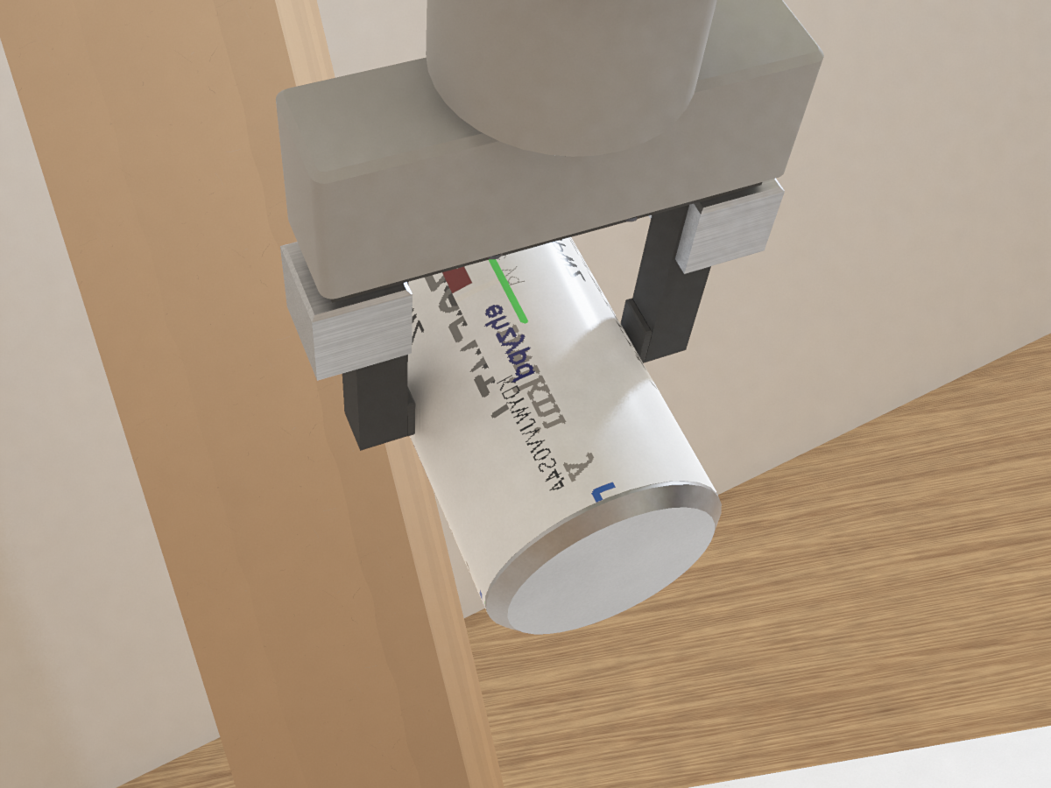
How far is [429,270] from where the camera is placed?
0.928ft

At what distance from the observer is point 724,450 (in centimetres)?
313.0

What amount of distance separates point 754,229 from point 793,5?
2878 mm

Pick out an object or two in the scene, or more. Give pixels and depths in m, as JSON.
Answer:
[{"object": "can", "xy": [550, 443], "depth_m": 0.317}]

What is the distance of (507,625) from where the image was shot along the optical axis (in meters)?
0.337

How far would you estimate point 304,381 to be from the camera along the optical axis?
3.535 ft

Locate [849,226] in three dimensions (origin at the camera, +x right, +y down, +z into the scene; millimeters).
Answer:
(799, -413, 3232)

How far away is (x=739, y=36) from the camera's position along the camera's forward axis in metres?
0.280

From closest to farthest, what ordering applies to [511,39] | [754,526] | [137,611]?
[511,39], [137,611], [754,526]

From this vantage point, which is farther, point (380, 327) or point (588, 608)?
point (588, 608)

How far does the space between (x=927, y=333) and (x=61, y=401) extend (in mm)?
2212

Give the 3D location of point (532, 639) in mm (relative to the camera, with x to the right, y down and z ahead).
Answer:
(15, 498, 2658)

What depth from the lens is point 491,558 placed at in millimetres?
319

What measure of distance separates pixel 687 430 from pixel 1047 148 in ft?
4.591

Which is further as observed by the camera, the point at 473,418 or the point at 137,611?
the point at 137,611

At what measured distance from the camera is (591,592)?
338 millimetres

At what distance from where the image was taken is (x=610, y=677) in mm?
2465

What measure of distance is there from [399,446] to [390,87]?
0.918 metres
